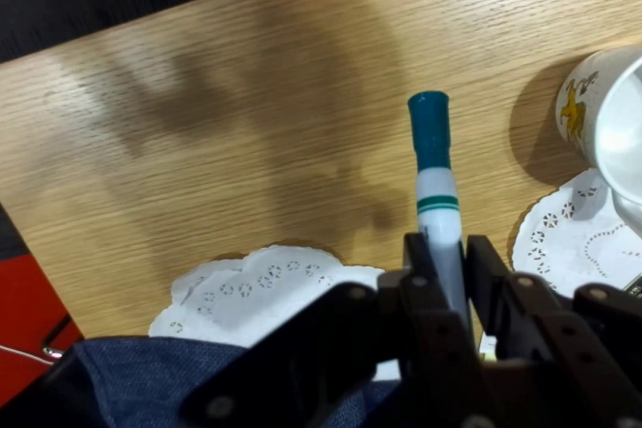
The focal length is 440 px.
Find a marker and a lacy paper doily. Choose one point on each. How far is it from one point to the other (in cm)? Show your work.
Marker: pixel (438, 203), depth ≈ 17.7 cm
Lacy paper doily: pixel (576, 237), depth ≈ 35.5 cm
Gap across the image ≈ 14.3 cm
Depth gap = 35.5 − 17.7 = 17.8 cm
Total distance = √(gap across the image² + depth gap²) = √(14.3² + 17.8²) = 22.8 cm
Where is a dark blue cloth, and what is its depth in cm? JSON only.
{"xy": [160, 380], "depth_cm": 42.0}
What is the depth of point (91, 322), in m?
0.402
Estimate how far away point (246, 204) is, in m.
0.353
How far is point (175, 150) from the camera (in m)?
0.339
